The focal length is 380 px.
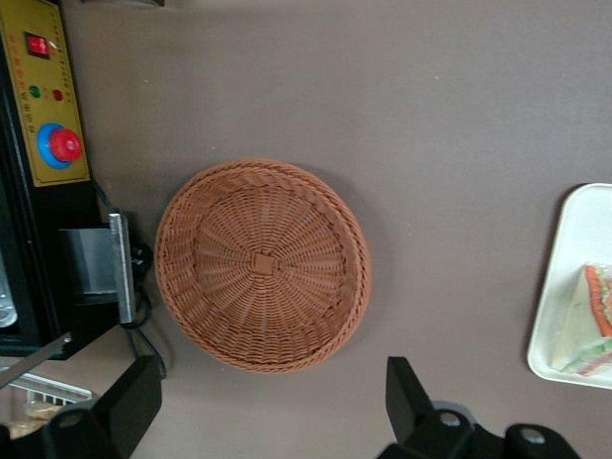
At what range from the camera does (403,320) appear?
53.7 centimetres

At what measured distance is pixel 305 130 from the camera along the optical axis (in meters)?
0.503

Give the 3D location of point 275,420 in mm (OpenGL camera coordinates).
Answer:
(-50, -309, -611)

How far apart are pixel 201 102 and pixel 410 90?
27.4cm

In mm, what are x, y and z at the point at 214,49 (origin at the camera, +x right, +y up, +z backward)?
(-120, 233, -501)

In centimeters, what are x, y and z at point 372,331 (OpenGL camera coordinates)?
(9.5, -14.7, -54.9)

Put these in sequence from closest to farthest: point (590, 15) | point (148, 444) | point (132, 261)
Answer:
1. point (590, 15)
2. point (132, 261)
3. point (148, 444)

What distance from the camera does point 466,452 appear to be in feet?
0.309

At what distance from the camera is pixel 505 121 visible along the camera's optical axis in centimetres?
46.1

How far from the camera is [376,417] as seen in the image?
0.578 metres

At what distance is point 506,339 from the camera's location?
519 millimetres

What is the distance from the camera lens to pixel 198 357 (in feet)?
1.997

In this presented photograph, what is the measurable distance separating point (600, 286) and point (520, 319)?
9.9 centimetres

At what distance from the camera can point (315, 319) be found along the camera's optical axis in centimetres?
54.1

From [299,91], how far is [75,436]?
0.462 meters

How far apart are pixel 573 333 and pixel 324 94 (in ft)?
1.387

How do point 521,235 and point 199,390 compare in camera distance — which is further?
point 199,390

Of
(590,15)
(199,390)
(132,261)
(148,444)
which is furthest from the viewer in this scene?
(148,444)

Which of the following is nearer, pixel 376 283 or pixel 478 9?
pixel 478 9

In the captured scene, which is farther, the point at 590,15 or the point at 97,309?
the point at 97,309

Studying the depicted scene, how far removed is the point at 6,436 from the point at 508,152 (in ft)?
1.687

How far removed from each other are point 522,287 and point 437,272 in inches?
4.33

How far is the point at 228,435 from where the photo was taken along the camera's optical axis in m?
0.634
